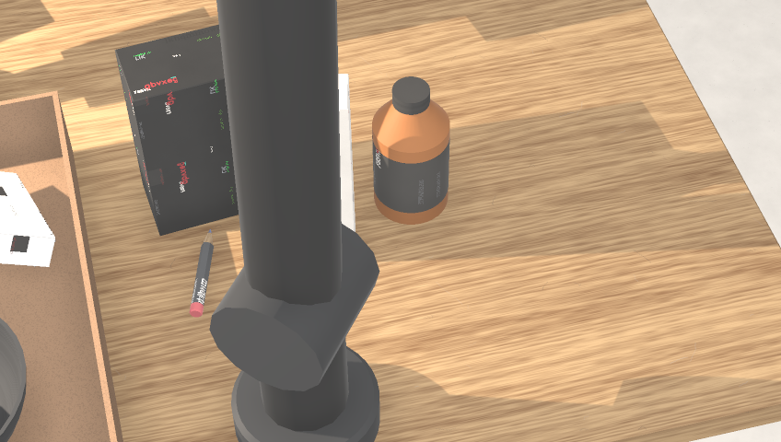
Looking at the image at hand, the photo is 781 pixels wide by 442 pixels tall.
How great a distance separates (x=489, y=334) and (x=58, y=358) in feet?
1.108

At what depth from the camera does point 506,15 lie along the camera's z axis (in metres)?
1.401

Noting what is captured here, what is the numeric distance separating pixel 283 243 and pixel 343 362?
0.537 ft

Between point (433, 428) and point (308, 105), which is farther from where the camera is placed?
point (433, 428)

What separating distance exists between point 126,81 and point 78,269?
0.176 meters

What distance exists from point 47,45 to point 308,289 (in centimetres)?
56.0

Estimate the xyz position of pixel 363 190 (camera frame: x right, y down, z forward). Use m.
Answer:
(-0.023, -0.026, 1.259)

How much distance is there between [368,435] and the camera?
1073 mm

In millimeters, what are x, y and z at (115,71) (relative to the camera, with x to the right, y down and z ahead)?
(-254, -138, 1357)

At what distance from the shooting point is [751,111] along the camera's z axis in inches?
97.45

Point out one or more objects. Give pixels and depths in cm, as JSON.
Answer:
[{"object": "pencil", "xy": [202, 276], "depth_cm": 118.7}, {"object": "box", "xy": [180, 127], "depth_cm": 114.3}]

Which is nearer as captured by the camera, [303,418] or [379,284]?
[303,418]

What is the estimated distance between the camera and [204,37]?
1151 mm

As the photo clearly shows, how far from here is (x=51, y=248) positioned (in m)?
1.139

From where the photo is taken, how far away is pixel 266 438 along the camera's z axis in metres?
1.058

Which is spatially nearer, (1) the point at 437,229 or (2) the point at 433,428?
(2) the point at 433,428

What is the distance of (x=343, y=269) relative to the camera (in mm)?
974

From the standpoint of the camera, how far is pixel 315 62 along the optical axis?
2.592 ft
